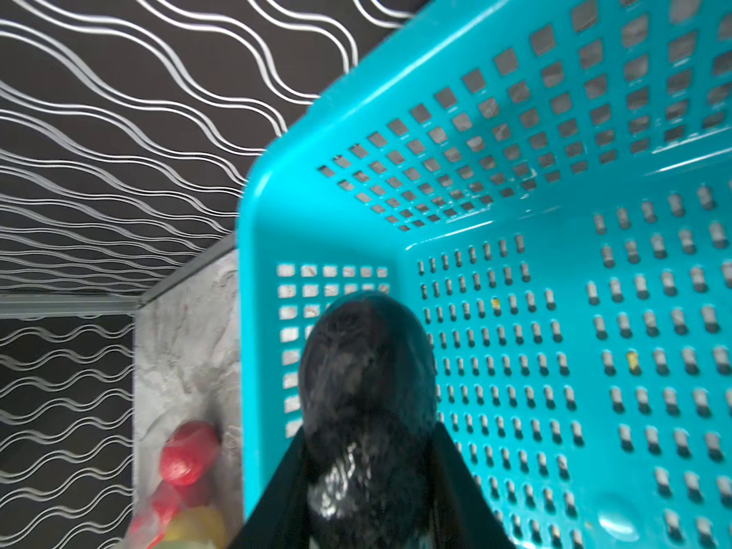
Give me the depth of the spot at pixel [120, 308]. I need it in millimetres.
Around 655 millimetres.
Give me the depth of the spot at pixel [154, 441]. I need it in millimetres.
Around 511 millimetres.
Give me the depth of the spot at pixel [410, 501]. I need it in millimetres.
Around 65 millimetres.
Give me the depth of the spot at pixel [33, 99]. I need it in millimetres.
Around 208 millimetres.
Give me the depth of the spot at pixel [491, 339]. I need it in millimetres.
Around 176 millimetres.
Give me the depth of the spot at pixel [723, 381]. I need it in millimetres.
Around 119 millimetres.
